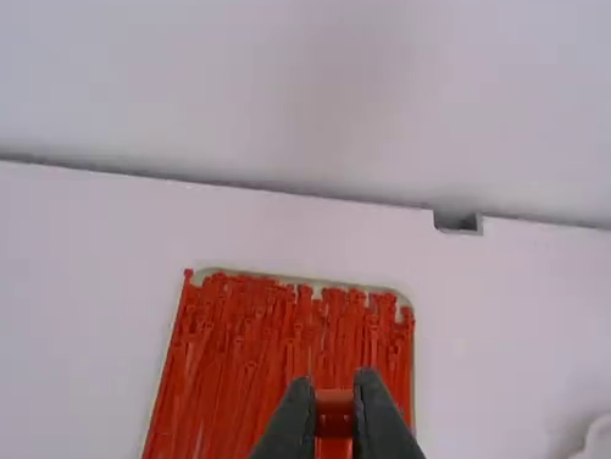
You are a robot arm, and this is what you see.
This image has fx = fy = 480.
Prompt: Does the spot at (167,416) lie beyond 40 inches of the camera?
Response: No.

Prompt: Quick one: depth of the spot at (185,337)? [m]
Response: 0.509 meters.

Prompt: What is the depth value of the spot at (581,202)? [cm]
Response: 61.3 centimeters.

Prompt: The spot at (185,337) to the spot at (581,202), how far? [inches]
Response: 20.7 inches.

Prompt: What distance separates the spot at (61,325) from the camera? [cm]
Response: 51.9 centimeters.

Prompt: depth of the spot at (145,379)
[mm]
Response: 497 millimeters.

